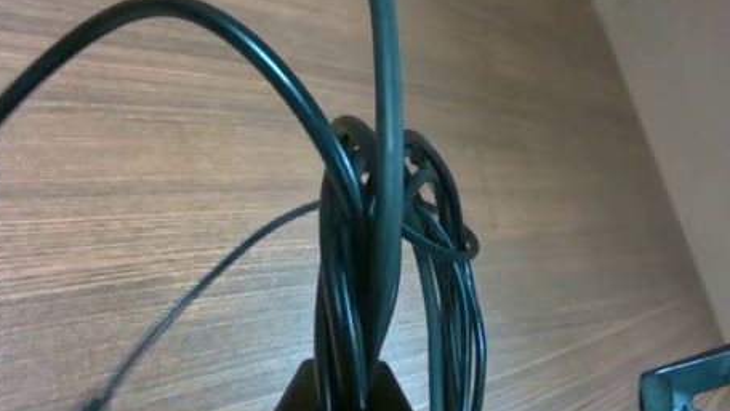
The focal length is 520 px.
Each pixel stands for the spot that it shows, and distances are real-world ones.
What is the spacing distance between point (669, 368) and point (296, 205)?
0.855 ft

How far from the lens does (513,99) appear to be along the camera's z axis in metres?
0.619

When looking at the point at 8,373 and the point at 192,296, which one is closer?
the point at 8,373

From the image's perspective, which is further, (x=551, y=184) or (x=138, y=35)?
(x=551, y=184)

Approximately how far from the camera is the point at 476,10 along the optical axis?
0.638 m

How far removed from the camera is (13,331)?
0.806 feet

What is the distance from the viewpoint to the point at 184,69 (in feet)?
1.161

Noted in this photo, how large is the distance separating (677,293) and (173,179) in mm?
706

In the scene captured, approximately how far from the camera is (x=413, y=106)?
49.8 centimetres

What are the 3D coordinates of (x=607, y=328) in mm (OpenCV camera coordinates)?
(271, 138, 587)

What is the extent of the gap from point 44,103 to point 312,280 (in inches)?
7.81

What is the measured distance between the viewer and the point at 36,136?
0.280 m

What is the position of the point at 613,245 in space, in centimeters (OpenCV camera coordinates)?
(31.2, 5.0, 65.8)

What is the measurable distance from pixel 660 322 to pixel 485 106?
367 mm

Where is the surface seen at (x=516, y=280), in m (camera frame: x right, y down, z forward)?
(0.147, 0.073, 0.510)

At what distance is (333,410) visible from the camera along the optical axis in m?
0.079

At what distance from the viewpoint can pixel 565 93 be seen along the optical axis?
716mm

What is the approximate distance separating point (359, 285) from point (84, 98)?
0.282m

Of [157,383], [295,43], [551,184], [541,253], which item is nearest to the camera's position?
[157,383]

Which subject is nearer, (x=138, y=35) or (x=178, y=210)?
(x=178, y=210)

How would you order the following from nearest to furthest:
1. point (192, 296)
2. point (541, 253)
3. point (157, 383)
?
point (157, 383) < point (192, 296) < point (541, 253)

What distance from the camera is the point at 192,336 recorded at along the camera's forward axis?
299mm
